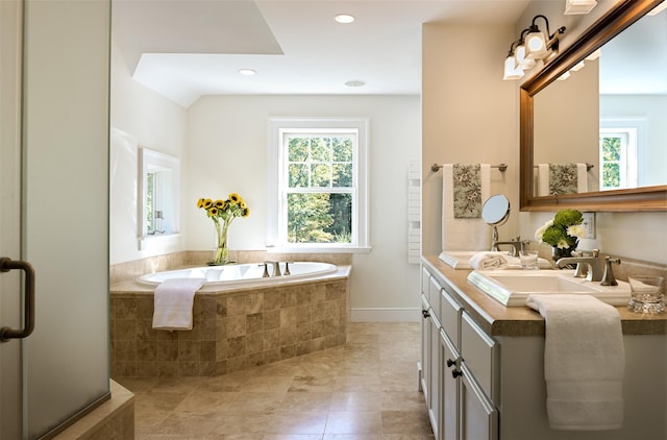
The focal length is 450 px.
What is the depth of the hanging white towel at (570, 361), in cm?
104.9
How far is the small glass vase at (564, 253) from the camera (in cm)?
189.6
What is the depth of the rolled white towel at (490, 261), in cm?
195.5
